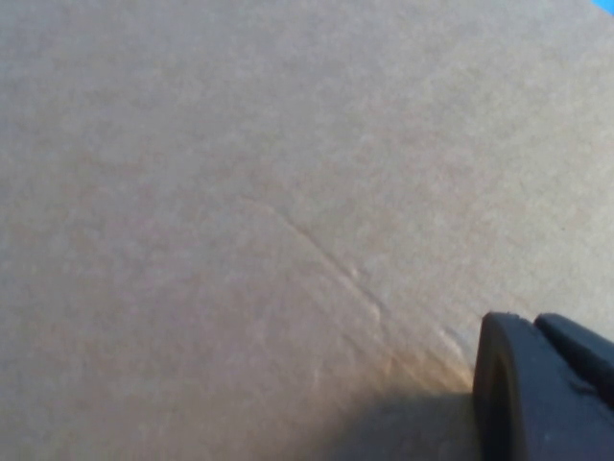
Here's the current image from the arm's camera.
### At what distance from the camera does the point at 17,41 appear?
14.1 centimeters.

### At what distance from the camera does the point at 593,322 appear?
12.2 centimeters.

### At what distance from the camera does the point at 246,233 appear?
11.8 centimeters.

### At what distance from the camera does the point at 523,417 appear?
7.8 centimeters.

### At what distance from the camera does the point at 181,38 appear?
14.9 centimeters.

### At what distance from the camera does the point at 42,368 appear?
9.7 centimeters.

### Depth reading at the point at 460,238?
12.8 centimeters.

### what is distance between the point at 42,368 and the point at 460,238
8.5 centimeters.

